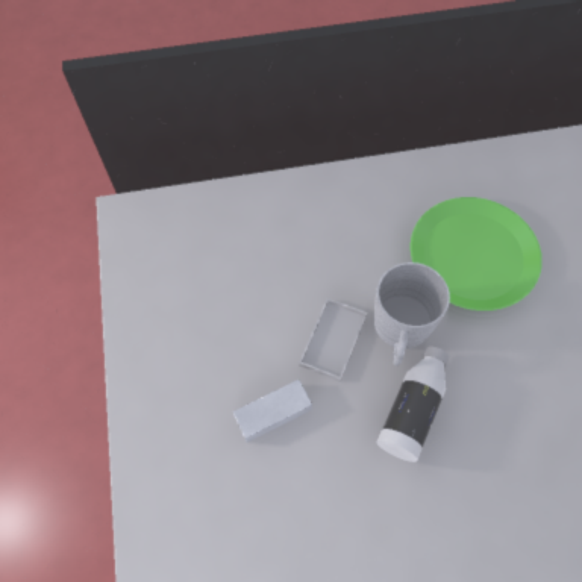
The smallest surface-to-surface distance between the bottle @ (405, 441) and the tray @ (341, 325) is 72 millimetres.
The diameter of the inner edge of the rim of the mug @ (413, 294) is 83 millimetres.
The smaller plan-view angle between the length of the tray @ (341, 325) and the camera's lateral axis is 67 degrees.
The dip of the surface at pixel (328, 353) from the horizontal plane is 0 degrees.
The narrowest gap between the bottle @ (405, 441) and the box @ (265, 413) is 88 millimetres.
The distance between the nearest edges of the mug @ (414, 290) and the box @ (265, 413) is 111 millimetres.
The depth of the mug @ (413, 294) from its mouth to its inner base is 80 millimetres.
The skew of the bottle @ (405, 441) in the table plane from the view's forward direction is 27 degrees.
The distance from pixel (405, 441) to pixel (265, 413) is 169 millimetres.
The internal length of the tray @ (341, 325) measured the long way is 95 millimetres.
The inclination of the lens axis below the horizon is 64 degrees.
